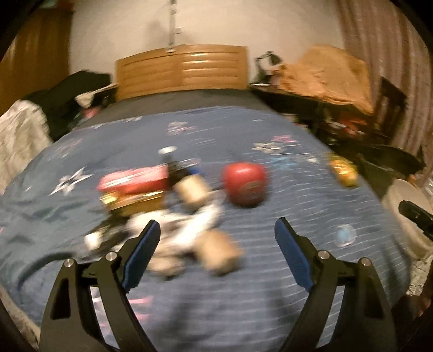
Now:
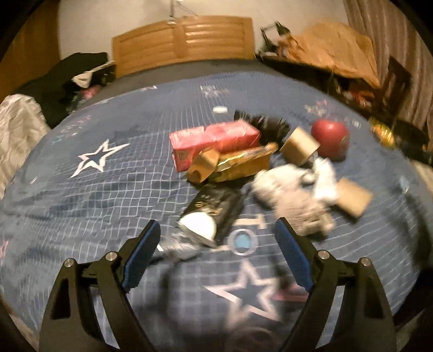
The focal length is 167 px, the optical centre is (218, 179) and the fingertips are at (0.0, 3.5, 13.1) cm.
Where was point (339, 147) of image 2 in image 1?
[241, 192]
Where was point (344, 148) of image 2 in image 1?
[255, 192]
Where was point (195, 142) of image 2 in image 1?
[115, 183]
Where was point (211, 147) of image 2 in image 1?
[117, 190]
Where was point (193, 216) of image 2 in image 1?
[93, 234]
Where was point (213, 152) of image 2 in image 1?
[116, 193]
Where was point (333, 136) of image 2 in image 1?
[237, 181]
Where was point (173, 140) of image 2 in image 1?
[105, 180]
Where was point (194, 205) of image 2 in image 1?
[96, 228]
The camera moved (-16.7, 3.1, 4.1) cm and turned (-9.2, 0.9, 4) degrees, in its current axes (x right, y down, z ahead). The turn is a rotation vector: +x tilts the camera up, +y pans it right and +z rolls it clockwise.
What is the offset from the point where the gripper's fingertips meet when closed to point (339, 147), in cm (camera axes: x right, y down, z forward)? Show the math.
Same point in image 1: (241, 192)
Lens distortion: too large to triangulate
Depth: about 22.3 cm
Right of the camera: about 20.4 cm
Down from the camera: about -5.4 cm
Offset = (right, down, depth) - fingertips = (20.4, -5.4, 22.3) - (0.0, 3.5, 13.1) = (20.4, -8.9, 9.2) cm
Would the fingertips close on that exact spot? no
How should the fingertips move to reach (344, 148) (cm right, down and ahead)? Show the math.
Same point in image 1: (255, 192)
Lens distortion: too large to triangulate
Depth: about 22.7 cm
Right of the camera: about 22.3 cm
Down from the camera: about -5.4 cm
Offset = (right, down, depth) - fingertips = (22.3, -5.4, 22.7) - (0.0, 3.5, 13.1) = (22.3, -8.9, 9.6) cm
Would the fingertips close on that exact spot? no
